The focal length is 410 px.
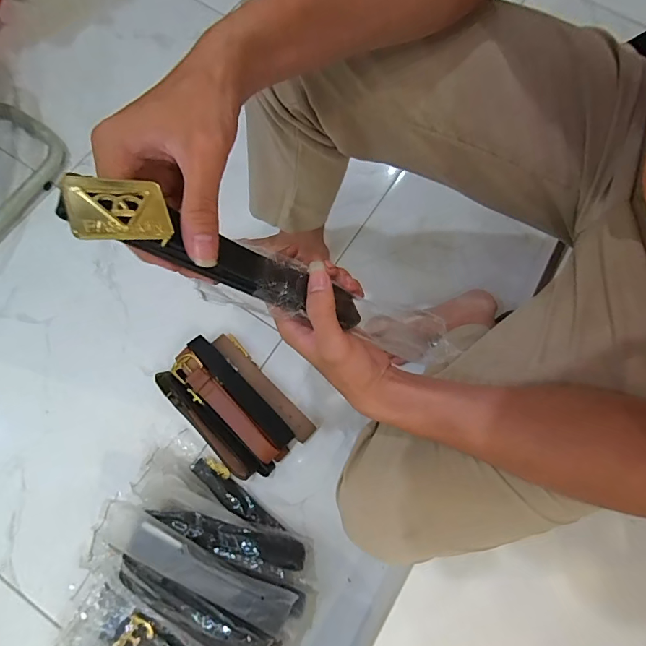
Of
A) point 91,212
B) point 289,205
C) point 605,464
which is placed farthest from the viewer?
point 289,205

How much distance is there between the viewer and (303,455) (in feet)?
2.418

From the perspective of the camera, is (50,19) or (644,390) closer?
(644,390)

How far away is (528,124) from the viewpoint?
38.4cm

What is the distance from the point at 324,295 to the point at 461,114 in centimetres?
23.5

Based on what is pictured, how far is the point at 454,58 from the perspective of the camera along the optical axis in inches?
14.29

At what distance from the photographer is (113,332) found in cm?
81.0

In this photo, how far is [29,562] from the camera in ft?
2.245

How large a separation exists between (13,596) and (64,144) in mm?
867

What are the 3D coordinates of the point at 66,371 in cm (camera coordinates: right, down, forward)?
(-49.4, 9.4, 78.3)

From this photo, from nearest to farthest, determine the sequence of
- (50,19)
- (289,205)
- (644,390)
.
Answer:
(644,390)
(289,205)
(50,19)

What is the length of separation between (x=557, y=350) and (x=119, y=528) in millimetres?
631

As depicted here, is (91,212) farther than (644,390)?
No

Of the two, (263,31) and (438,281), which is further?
(438,281)

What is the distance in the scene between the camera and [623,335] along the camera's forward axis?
1.189ft

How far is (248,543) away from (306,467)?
0.160 meters

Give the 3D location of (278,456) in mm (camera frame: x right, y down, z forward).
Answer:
(-79, 236, 721)

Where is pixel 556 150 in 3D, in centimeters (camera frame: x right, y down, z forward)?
(22.8, -16.8, 39.8)

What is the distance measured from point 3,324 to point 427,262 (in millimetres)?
856

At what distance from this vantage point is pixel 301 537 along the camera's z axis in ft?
2.265

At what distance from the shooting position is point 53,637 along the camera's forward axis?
64.6 centimetres

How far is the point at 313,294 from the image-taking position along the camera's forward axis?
0.982 ft

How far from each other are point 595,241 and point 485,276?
1.479ft
